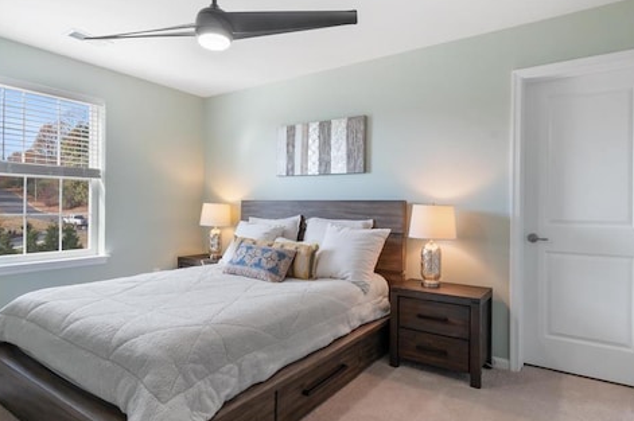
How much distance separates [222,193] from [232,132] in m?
0.72

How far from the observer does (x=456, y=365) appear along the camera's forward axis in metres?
2.65

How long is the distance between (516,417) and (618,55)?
232 cm

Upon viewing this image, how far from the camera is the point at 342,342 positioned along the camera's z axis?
247 centimetres

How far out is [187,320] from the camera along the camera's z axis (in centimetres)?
184

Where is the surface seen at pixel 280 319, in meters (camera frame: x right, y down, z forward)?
(-0.20, 0.58, 2.09)

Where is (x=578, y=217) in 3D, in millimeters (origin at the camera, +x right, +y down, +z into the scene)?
(1824, 44, 2779)

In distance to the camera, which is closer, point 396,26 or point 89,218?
point 396,26

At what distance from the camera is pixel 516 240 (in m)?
2.85

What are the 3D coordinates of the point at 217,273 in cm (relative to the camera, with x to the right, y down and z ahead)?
(-76, 48, 295)

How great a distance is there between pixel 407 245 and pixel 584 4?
2060 millimetres

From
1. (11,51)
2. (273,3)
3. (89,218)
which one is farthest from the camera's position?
(89,218)

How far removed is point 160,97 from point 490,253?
368 centimetres

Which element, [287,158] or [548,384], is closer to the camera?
[548,384]

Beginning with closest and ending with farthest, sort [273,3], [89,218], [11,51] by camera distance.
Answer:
[273,3], [11,51], [89,218]

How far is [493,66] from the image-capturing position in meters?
2.95

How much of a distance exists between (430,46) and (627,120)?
148 cm

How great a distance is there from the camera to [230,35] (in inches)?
76.0

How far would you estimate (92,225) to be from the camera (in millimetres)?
3778

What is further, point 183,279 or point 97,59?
point 97,59

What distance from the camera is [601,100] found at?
2.68 metres

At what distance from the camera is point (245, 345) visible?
1.83 m

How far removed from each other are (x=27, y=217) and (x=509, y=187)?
394cm
